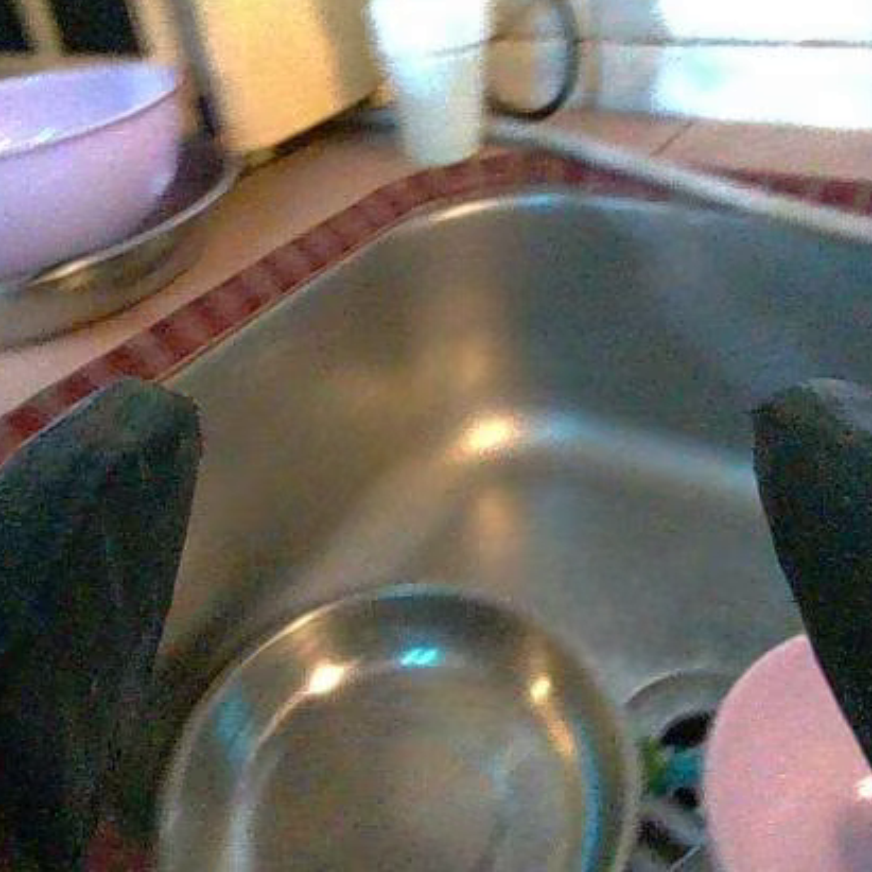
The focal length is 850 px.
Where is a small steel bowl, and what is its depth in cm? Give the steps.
Location: (408, 728)
Opposite edges: (187, 728), (620, 728)
Apparent span = 620 − 187 = 433 px
Actual span ≈ 15.8 cm
Distance = focal length × actual span / apparent span = 850 × 15.8 / 433 = 31.0 cm
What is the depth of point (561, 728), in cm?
29.9
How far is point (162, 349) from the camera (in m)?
0.31
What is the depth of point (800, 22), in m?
0.38
